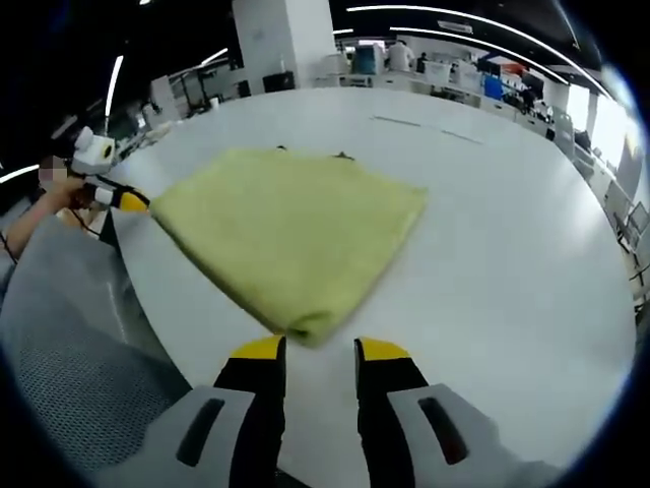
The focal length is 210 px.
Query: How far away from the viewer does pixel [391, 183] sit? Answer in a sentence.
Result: It's 9.2 inches away.
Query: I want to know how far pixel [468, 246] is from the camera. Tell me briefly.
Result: Roughly 6.5 inches.
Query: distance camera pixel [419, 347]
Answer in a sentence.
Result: It's roughly 4.6 inches from the lens.
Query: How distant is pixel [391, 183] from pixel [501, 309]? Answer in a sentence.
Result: It comes to 7.0 inches.
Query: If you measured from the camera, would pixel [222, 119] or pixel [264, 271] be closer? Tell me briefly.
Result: Pixel [264, 271], by the look of it.
